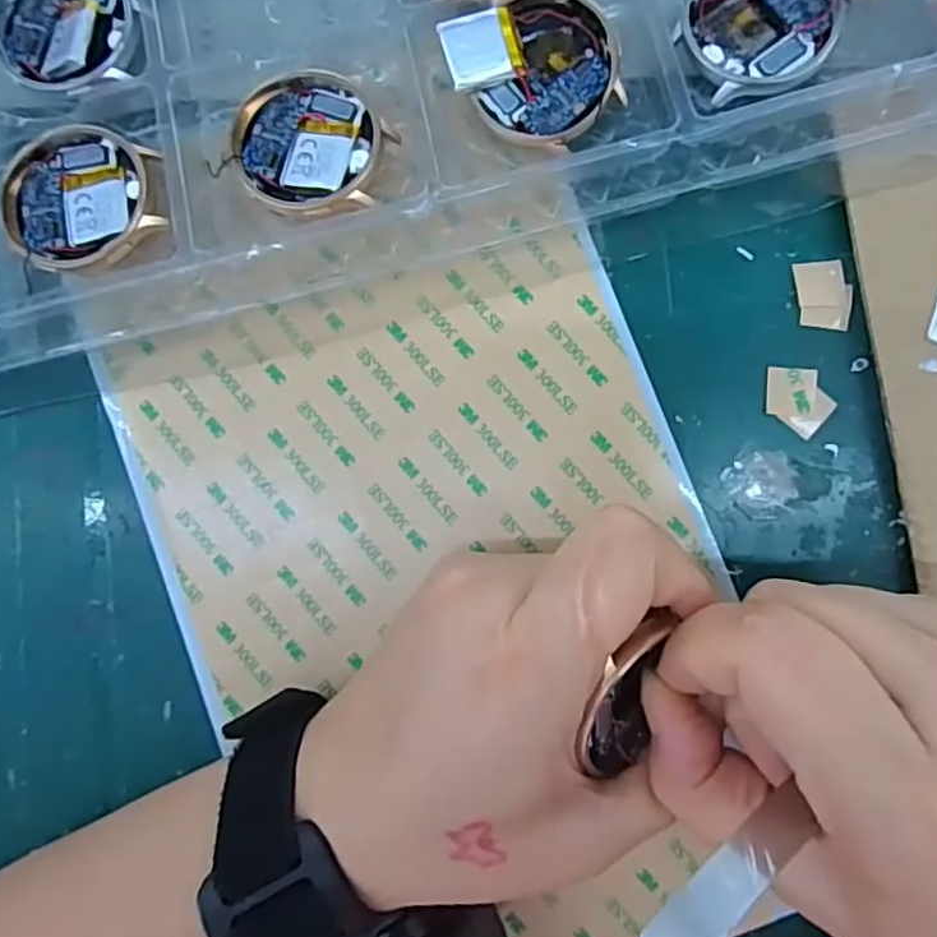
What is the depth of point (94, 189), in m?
0.22
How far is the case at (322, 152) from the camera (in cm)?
21.9
